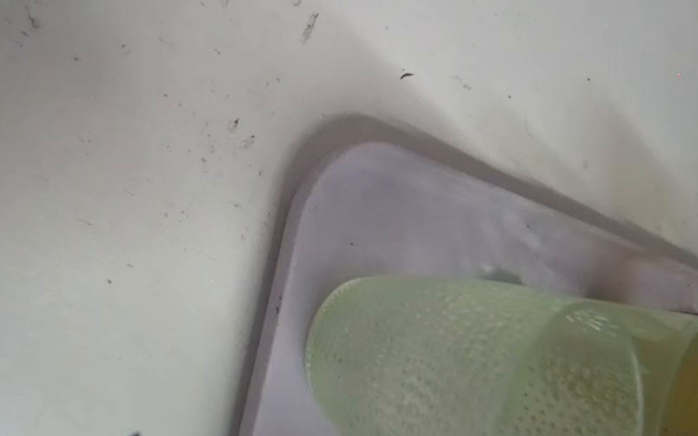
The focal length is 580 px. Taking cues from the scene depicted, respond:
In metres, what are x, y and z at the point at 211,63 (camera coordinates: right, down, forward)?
(-0.044, -0.046, 0.178)

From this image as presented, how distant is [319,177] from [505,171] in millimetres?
117

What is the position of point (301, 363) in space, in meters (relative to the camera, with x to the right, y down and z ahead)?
(-0.019, 0.047, 0.216)

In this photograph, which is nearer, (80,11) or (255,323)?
(80,11)

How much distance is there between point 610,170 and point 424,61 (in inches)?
6.07

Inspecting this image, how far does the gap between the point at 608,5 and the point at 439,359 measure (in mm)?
245

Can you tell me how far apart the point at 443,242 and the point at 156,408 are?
0.437ft

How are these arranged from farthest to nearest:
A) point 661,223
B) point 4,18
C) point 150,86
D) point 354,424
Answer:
point 661,223 > point 354,424 > point 150,86 > point 4,18

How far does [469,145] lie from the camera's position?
0.269 meters

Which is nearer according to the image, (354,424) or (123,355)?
(123,355)

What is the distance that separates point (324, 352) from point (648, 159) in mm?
257

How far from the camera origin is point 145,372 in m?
0.176

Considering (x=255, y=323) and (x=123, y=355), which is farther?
(x=255, y=323)

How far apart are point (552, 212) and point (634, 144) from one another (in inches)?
4.13

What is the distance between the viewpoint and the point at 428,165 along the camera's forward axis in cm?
24.0

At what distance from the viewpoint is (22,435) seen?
15.3 centimetres

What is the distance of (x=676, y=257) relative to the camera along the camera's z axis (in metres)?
0.416

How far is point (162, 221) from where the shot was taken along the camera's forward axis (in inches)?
6.81

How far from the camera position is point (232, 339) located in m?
0.196

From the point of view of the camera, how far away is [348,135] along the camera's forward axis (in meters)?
0.221

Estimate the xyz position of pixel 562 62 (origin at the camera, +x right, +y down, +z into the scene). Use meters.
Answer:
(0.100, -0.073, 0.311)

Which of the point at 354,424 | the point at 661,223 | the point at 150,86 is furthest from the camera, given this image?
the point at 661,223

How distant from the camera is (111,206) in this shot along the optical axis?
0.529 feet
